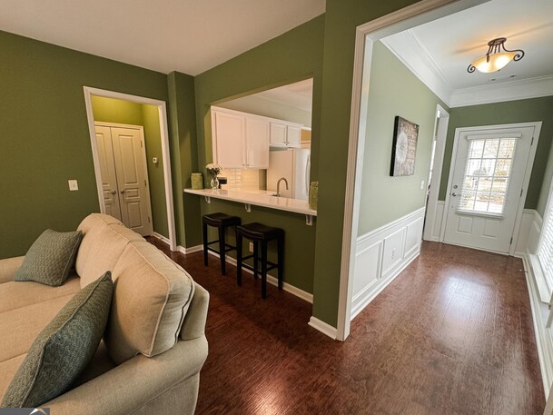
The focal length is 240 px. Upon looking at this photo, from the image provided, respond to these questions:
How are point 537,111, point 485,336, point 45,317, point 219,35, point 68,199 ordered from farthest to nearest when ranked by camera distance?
point 537,111 > point 68,199 > point 219,35 > point 485,336 > point 45,317

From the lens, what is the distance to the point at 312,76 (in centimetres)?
218

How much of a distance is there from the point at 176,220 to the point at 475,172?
16.4ft

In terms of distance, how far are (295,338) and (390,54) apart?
8.59 ft

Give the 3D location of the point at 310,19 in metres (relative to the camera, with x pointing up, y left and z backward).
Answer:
(1.63, -0.29, -2.10)

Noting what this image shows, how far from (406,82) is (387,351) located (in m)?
2.56

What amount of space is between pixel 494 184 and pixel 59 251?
5.60 meters

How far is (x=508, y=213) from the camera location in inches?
148

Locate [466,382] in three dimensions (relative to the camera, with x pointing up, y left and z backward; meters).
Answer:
(-1.17, -1.26, -1.56)

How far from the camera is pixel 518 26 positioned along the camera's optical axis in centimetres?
212

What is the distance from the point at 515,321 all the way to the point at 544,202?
1933 mm

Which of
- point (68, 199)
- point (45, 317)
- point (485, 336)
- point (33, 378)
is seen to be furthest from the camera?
point (68, 199)

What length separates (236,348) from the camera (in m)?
1.82

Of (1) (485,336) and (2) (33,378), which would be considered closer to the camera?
(2) (33,378)

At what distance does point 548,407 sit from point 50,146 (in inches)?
174

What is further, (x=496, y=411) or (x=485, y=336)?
(x=485, y=336)

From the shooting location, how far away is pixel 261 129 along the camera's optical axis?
13.4 feet

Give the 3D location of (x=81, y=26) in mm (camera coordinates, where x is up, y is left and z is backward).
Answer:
(1684, 1825, -2233)

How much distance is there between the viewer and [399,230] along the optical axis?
2.94 meters

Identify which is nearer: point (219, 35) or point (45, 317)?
point (45, 317)

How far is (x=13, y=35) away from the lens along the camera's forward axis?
2331mm

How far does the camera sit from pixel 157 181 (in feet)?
13.8

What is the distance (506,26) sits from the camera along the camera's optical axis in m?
2.13
